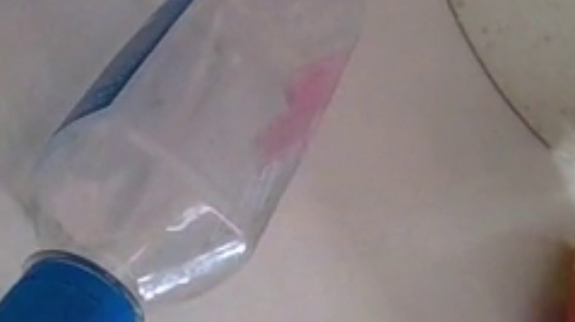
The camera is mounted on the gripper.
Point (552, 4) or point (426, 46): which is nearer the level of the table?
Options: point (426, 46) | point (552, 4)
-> point (426, 46)
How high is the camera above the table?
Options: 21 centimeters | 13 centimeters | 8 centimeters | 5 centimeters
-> 21 centimeters
